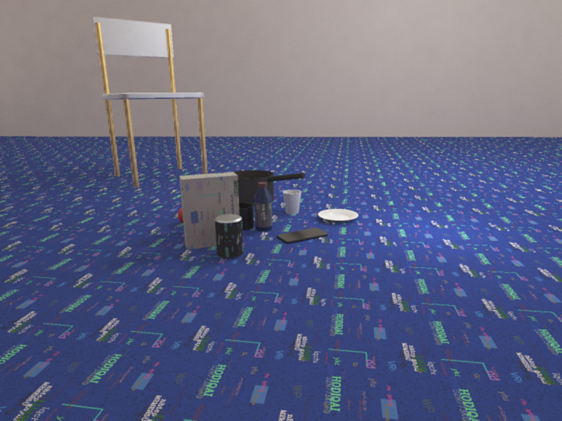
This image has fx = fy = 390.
Q1. I'd like to know the distance between the box located at (206,205) and the surface at (223,222). In metres, please. Round it. Reply in plain English.
A1. Straight-line distance, the box located at (206,205) to the surface at (223,222): 0.11 meters.

Q2. Camera distance of the plate located at (338,215)? In metres, please. Round it. Answer in a sentence.
A2. Seen from the camera, the plate located at (338,215) lies at a depth of 1.45 meters.

Q3. What is the distance between the plate located at (338,215) and the cup located at (291,201), measured point to point? In metres, please. Round it. Answer in a sentence.
A3. The distance from the plate located at (338,215) to the cup located at (291,201) is 0.18 meters.

